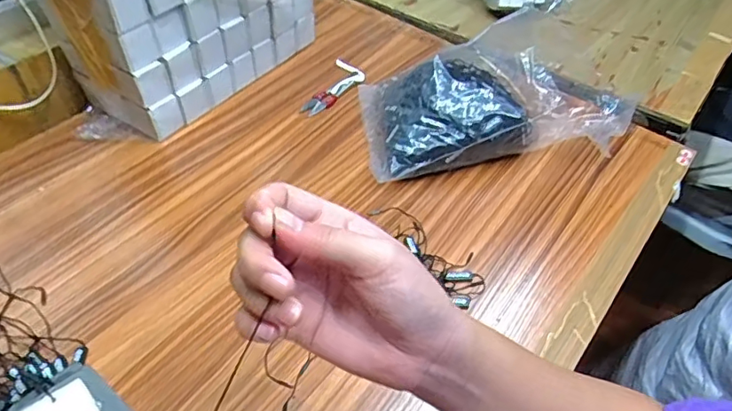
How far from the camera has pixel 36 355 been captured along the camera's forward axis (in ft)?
1.497

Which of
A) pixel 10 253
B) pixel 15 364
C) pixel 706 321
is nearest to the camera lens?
pixel 15 364

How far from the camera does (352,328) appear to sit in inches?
10.56

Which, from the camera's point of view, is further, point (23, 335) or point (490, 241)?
point (490, 241)

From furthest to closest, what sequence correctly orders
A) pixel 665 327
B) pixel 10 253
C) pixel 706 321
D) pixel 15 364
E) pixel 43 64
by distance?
1. pixel 665 327
2. pixel 706 321
3. pixel 43 64
4. pixel 10 253
5. pixel 15 364

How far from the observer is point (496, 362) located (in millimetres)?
281

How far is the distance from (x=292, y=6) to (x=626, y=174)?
0.467 metres

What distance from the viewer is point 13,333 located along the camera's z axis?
47.7 centimetres

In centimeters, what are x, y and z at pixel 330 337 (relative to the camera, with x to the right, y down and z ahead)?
(-1.7, 6.6, 27.1)

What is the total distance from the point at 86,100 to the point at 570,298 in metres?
0.598

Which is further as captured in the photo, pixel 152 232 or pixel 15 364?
pixel 152 232

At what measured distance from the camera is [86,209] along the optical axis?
22.94 inches

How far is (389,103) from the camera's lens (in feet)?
2.058

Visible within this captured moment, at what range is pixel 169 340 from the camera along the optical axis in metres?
0.475

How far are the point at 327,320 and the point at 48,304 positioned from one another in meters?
0.344

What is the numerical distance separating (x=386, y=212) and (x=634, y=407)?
1.005 feet

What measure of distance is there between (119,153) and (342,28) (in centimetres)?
36.5

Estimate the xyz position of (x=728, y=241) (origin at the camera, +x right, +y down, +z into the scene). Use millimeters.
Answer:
(808, 80, 1149)

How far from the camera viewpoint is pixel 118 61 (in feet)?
1.919

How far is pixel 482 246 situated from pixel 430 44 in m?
0.390

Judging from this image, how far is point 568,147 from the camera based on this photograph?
0.642 meters

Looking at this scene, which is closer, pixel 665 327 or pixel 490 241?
pixel 490 241

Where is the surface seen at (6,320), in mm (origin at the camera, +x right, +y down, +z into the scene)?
(-303, 98, 487)
